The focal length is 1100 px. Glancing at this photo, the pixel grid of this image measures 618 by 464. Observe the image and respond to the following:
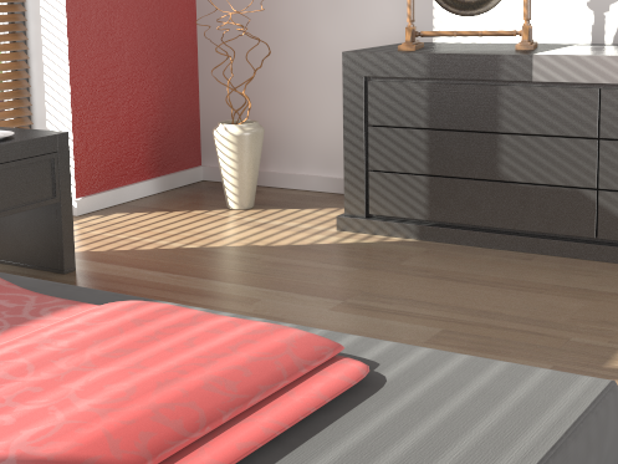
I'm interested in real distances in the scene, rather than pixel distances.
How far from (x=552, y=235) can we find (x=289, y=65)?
4.75 feet

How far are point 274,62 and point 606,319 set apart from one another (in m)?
2.06

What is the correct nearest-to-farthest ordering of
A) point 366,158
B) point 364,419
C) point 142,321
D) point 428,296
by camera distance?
point 364,419, point 142,321, point 428,296, point 366,158

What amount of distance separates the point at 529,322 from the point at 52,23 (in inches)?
83.7

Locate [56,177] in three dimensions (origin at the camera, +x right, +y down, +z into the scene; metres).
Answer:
(-0.74, -0.16, 3.19)

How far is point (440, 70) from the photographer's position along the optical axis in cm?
348

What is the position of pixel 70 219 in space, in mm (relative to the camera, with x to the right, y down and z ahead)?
(-712, -37, 3259)

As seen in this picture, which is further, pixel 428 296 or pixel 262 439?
pixel 428 296

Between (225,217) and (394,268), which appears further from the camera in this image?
(225,217)

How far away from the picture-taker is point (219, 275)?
3.23 m

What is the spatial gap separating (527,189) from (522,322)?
745 mm

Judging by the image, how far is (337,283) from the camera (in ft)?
10.3

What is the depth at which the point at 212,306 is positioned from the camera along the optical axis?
2.94 metres

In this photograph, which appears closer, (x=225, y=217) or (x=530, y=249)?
(x=530, y=249)

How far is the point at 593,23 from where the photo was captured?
12.4 feet

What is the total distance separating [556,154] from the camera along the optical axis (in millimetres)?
3350

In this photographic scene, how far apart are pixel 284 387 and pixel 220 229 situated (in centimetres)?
238

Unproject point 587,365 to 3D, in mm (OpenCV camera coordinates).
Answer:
(608, 289, 2487)

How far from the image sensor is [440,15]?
159 inches

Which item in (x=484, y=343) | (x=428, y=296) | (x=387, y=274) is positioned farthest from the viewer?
(x=387, y=274)

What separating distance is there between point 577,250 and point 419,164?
1.86 feet

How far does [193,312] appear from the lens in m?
1.68

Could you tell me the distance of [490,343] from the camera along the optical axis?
2628 millimetres
